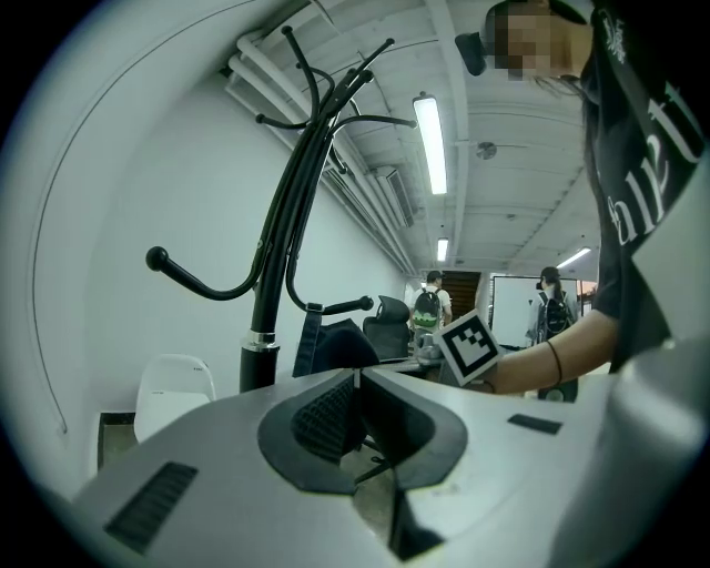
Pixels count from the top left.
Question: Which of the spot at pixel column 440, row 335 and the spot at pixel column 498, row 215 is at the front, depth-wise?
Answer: spot at pixel column 440, row 335

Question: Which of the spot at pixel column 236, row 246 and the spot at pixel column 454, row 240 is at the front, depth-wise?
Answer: spot at pixel column 236, row 246

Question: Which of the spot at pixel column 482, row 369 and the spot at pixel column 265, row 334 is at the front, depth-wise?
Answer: spot at pixel column 482, row 369

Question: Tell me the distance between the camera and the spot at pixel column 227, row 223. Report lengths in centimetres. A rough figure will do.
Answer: 106

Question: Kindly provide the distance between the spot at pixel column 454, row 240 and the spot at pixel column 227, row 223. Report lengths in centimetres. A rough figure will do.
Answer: 377

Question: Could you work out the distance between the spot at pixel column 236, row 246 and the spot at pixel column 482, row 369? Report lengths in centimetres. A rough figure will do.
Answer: 152

